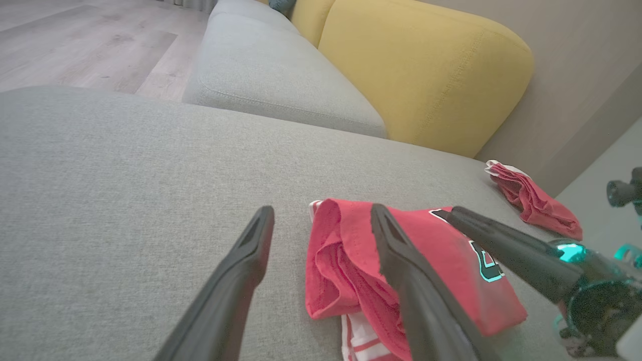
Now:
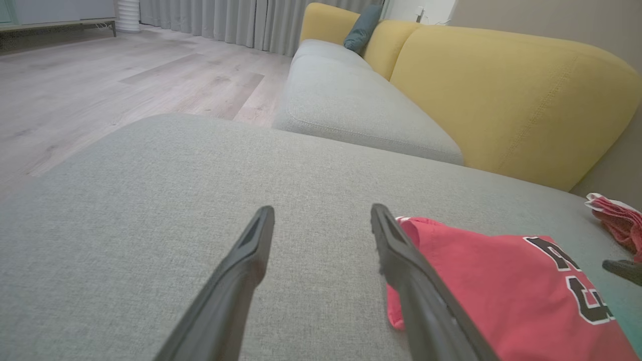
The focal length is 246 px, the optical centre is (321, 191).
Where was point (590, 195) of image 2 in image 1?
[489, 162]
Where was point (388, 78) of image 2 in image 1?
[316, 44]
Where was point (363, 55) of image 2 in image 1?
[290, 17]
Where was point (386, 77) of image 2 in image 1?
[314, 44]
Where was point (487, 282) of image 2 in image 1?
hidden
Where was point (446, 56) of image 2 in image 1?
[370, 24]
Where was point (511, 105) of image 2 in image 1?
[427, 78]
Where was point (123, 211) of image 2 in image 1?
out of view
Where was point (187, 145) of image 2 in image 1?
[54, 128]
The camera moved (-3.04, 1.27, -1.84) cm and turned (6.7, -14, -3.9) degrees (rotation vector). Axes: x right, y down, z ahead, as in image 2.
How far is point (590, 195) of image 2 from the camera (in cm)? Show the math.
Match in image 1: (489, 162)
Lens distortion: too large to triangulate
Depth ≈ 43.1 cm
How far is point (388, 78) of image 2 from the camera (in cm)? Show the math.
Match in image 1: (316, 44)
Lens distortion: small
With the camera's turn undone = (316, 44) rotated by (-6.7, 14, 3.9) degrees = (384, 79)
Parallax in x = 384 − 388 = -4 px, too small to triangulate
Depth ≈ 161.6 cm
